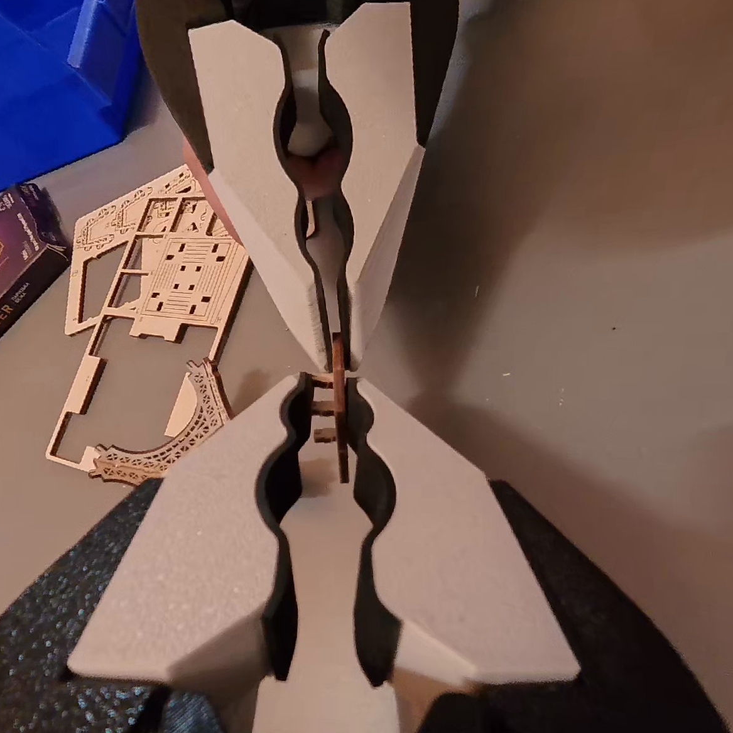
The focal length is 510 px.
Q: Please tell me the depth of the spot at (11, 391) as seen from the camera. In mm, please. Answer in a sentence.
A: Looking through the camera, the spot at (11, 391) is about 294mm away.
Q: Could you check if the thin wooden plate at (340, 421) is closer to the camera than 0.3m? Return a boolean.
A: true
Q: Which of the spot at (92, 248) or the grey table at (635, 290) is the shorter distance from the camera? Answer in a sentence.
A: Comparing the spot at (92, 248) and the grey table at (635, 290), the smaller distance from the camera belongs to the grey table at (635, 290).
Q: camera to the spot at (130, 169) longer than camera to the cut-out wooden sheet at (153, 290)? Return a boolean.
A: true
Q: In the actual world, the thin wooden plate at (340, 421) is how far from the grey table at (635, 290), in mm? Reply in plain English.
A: Straight-line distance, the thin wooden plate at (340, 421) to the grey table at (635, 290): 127mm.
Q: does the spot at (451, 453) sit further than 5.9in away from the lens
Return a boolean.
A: false
